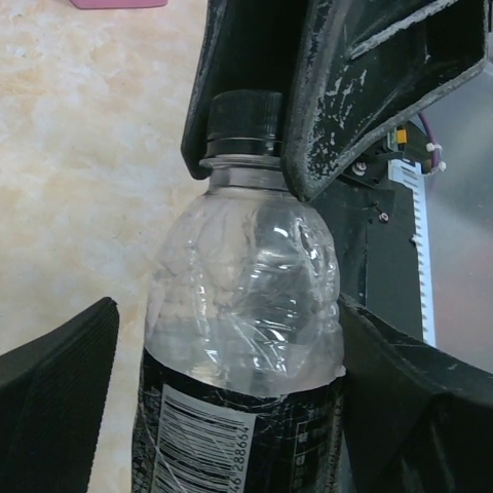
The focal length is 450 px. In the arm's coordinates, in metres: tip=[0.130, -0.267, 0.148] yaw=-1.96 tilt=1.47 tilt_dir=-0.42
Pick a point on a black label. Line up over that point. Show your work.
Black label: pixel (242, 437)
Spot straight below the gripper: (222, 304)
Offset right in the picture ≈ -0.005 m (as if seen from straight overhead; perspective puts the point's pixel right of the landing spot)
Offset up in the picture ≈ -0.048 m
Picture right, in the arm's axes = (cos(yaw), sin(yaw)) = (cos(-1.96), sin(-1.96)) = (-0.379, -0.925)
Picture up, in the arm's axes = (-sin(yaw), cos(yaw)) = (0.925, -0.379)
Move = offset right · picture right + offset up · picture up = -0.005 · (-0.379, -0.925) + (-0.048) · (0.925, -0.379) = (-0.043, 0.023) m
Goal = tip + move = (0.130, -0.267) + (-0.043, 0.023) = (0.087, -0.244) m
Distance to move = √((-0.043)² + 0.023²) = 0.049 m
Already lined up (within 0.02 m)? 0.049 ≥ 0.02, so no
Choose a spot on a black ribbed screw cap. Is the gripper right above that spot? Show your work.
Black ribbed screw cap: pixel (244, 114)
Spot straight below the gripper: (222, 304)
Offset right in the picture ≈ -0.014 m (as if seen from straight overhead; perspective puts the point's pixel right of the landing spot)
Offset up in the picture ≈ 0.023 m
Picture right, in the arm's axes = (cos(yaw), sin(yaw)) = (cos(-1.96), sin(-1.96)) = (-0.379, -0.925)
Picture up, in the arm's axes = (-sin(yaw), cos(yaw)) = (0.925, -0.379)
Move = offset right · picture right + offset up · picture up = -0.014 · (-0.379, -0.925) + 0.023 · (0.925, -0.379) = (0.027, 0.004) m
Goal = tip + move = (0.130, -0.267) + (0.027, 0.004) = (0.157, -0.263) m
Distance to move = √(0.027² + 0.004²) = 0.027 m
Lined up (within 0.02 m)? 0.027 ≥ 0.02, so no
